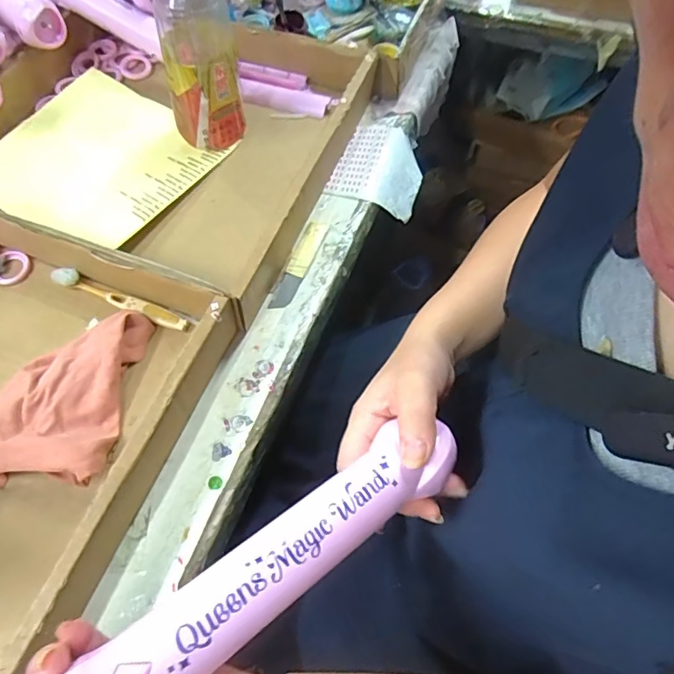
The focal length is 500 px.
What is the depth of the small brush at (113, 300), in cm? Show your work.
Edge pixels: (51, 271), (190, 329)
Real size parallel to the image plane ≈ 13.4 cm
Size in pixels = √((190 − 51)² + (329 − 271)²) = 151 px
Depth = focal length × real size / size in pixels = 500 × 13.4 / 151 = 44.4 cm
